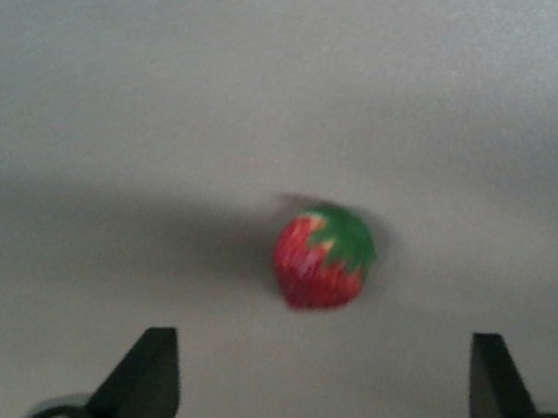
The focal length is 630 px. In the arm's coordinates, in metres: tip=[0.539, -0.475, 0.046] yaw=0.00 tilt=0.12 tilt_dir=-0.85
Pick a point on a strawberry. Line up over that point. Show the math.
Strawberry: at (323, 255)
Where the gripper would land: (322, 321)
Error right in the image ≈ 0.001 m
Error up in the image ≈ 0.024 m
Image right, in the arm's axes = (cos(yaw), sin(yaw)) = (cos(0.00), sin(0.00)) = (1.000, 0.000)
Image up, in the arm's axes = (-sin(yaw), cos(yaw)) = (0.000, 1.000)
Move = error right × image right + error up × image up = 0.001 × (1.000, 0.000) + 0.024 × (0.000, 1.000) = (0.001, 0.024) m
New position = tip + move = (0.539, -0.475) + (0.001, 0.024) = (0.540, -0.451) m
Length of the move = √(0.001² + 0.024²) = 0.024 m
Lined up to begin with (within 0.02 m)? 0.024 ≥ 0.02, so no
